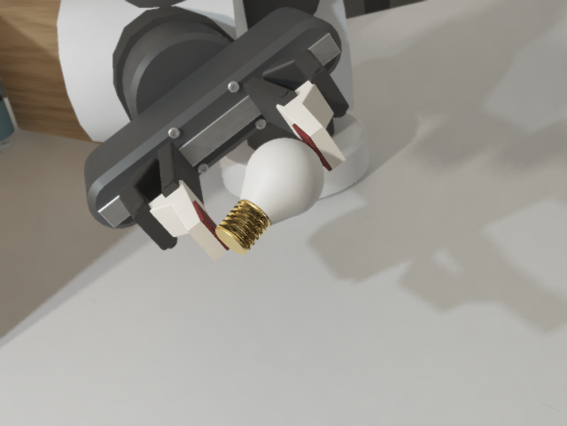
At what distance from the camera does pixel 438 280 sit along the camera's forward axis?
42.8 centimetres

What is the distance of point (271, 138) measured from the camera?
21.26 inches

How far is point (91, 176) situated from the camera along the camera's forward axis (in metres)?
0.309

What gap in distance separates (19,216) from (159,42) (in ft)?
1.070

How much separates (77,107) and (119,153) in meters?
0.124

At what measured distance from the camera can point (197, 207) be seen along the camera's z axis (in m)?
0.237

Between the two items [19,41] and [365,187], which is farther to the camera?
[19,41]

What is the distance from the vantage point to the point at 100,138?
17.32 inches

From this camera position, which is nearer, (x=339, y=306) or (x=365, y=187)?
(x=339, y=306)

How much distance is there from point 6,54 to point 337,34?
21.73 inches

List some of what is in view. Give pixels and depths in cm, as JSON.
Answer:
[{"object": "bulb", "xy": [273, 192], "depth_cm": 22.0}]

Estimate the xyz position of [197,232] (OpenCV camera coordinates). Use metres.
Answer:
(-0.030, 0.007, 0.229)

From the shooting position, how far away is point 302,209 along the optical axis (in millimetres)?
227

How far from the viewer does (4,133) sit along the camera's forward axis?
30.40 inches

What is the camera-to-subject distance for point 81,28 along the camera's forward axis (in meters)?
0.402

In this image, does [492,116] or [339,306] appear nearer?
[339,306]

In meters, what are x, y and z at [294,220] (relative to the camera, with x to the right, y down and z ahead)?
(0.009, 0.006, 0.519)

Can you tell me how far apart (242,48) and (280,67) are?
0.039 m
